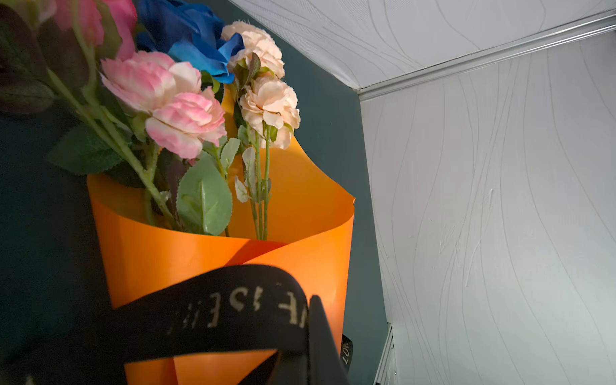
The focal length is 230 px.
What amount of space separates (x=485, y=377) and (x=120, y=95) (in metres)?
0.971

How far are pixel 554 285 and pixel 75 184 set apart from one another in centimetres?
87.9

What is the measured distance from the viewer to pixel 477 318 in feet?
2.123

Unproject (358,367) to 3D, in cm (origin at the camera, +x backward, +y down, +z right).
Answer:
(-51.4, 36.2, 11.2)

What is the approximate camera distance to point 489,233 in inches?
23.99

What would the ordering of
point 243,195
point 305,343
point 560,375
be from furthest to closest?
point 560,375 > point 243,195 > point 305,343

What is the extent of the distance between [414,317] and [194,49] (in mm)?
855

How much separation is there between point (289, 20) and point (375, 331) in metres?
0.709

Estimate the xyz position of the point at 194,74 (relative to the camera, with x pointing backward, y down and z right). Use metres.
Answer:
(-0.130, -0.065, -0.066)

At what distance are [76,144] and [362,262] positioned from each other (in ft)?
1.868

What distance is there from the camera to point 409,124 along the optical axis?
0.672m

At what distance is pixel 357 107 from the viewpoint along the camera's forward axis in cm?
64.5

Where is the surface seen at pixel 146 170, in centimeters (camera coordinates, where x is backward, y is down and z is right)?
(-13.7, -1.3, -9.9)

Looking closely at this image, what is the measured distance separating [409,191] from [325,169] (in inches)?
14.99

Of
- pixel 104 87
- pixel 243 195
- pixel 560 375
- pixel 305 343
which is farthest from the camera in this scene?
pixel 560 375

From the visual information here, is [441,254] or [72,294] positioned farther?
[441,254]

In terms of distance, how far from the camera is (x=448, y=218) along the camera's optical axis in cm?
65.4

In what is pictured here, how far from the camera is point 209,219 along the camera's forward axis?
0.150 m

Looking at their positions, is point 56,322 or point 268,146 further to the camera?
point 268,146

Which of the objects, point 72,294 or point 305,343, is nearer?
point 305,343

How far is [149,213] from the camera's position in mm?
142

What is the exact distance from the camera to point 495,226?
0.601 m

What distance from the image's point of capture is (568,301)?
54.7cm
